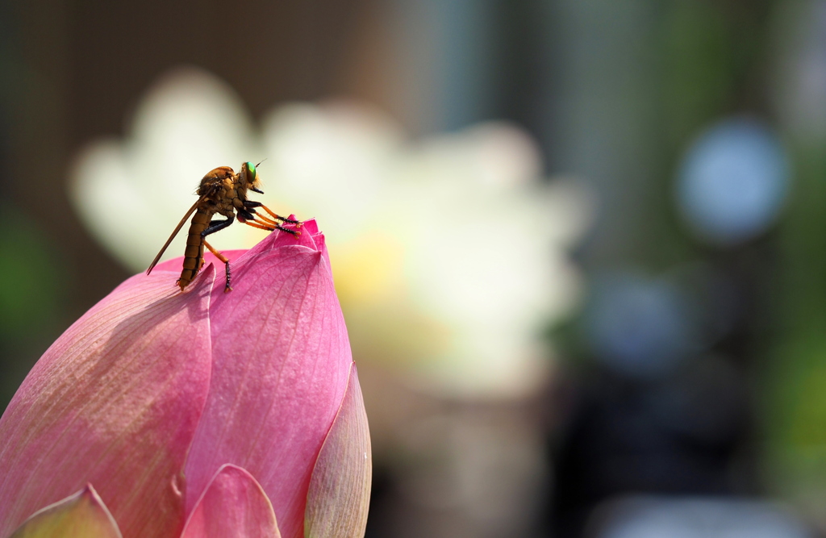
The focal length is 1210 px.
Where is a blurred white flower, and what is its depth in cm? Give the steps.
Position in the image: (381, 218)
Edge pixels: (96, 143), (579, 293)
Size in the image = √((579 - 96)² + (293 - 143)²) = 506 px
True size ≈ 17.9 cm
Depth = focal length · true size / size in the image = 1210 · 17.9 / 506 = 42.8 cm
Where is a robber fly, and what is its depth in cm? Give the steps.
Position in the image: (222, 203)
Edge pixels: (148, 273), (259, 164)
Size in the image = √((259 - 148)² + (273 - 164)²) = 156 px
True size ≈ 2.3 cm
Depth = focal length · true size / size in the image = 1210 · 2.3 / 156 = 17.8 cm
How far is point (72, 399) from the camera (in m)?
0.152
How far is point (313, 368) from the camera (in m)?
0.155
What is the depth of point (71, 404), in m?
0.151
